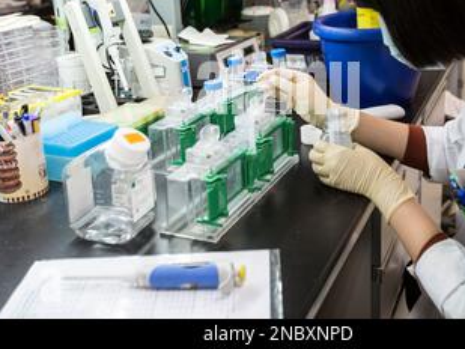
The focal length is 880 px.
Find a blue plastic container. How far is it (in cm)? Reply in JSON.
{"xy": [369, 59], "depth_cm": 171.2}
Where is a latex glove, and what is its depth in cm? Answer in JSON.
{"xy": [360, 175], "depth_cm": 138.3}
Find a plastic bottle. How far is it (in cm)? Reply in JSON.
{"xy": [112, 190], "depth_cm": 129.9}
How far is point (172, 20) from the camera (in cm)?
195.7
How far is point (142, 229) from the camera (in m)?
1.278
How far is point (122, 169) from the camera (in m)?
1.255
